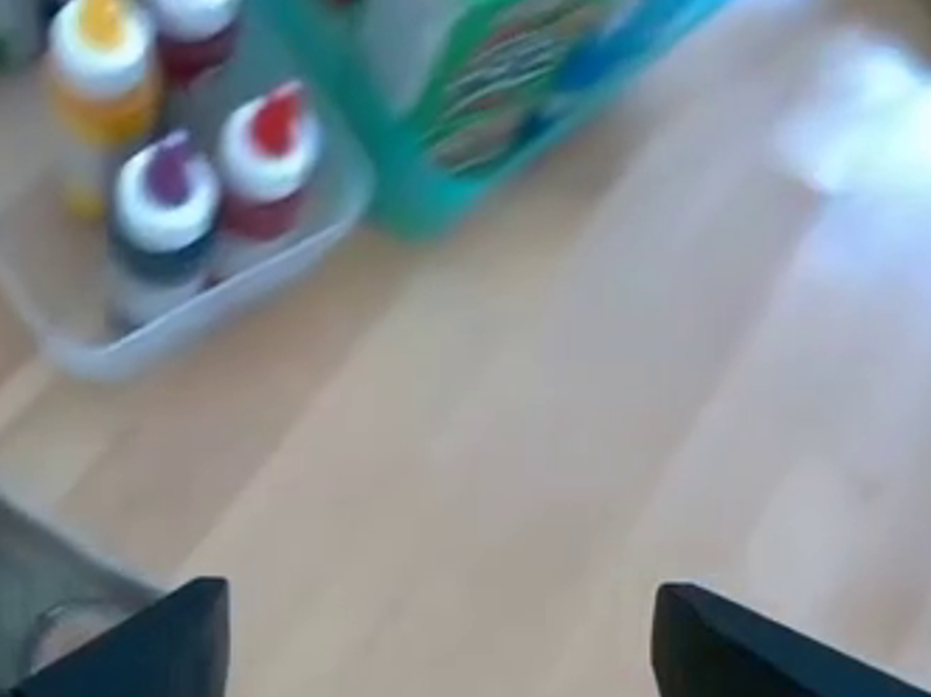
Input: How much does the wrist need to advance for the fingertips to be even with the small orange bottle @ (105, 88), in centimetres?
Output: Close to 20.3 cm.
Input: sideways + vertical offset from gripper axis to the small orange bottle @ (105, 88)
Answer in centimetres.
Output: Shift 8.7 cm left and 6.8 cm up.
